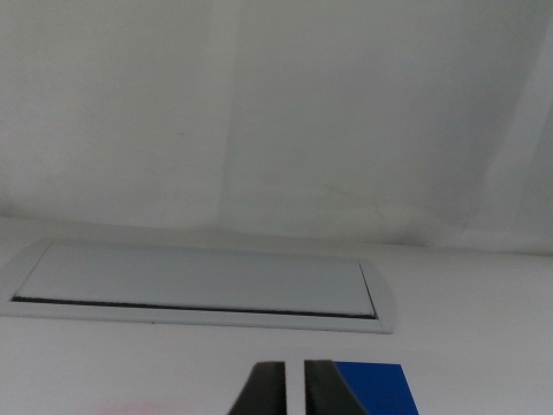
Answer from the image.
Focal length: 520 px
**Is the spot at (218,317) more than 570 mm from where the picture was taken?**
no

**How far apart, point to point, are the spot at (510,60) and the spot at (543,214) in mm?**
189 mm

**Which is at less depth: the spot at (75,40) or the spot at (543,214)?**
the spot at (75,40)

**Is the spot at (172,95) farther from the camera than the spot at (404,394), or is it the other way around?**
the spot at (172,95)

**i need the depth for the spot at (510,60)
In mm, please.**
475 mm

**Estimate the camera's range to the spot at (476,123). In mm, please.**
507 mm

